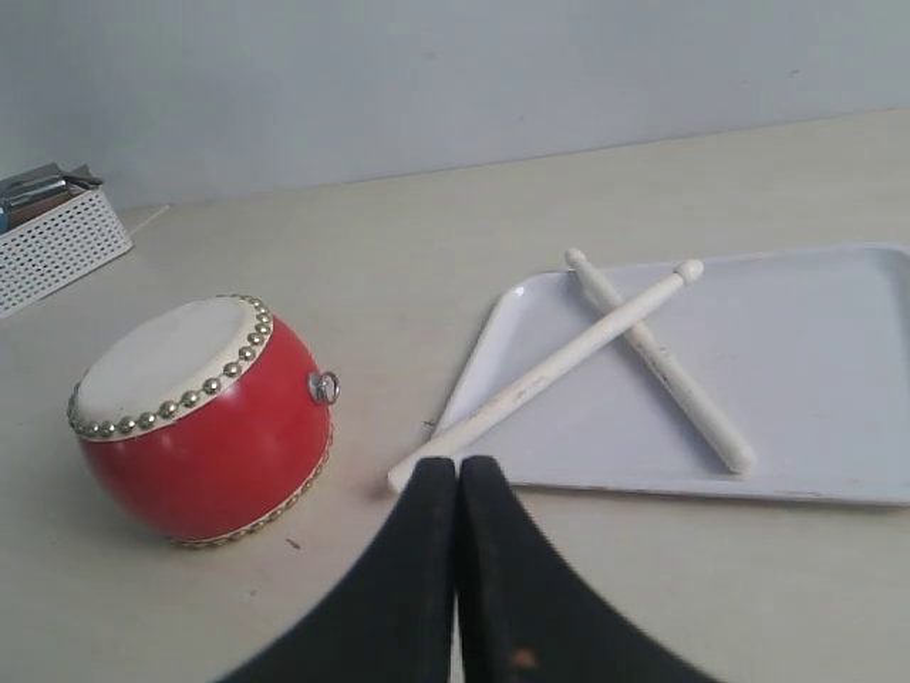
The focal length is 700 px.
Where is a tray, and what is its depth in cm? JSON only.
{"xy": [794, 337], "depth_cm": 39.2}
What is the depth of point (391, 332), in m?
0.549
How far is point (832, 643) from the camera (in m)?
0.263
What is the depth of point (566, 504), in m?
0.355
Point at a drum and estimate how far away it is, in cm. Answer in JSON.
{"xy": [201, 420], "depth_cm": 36.7}
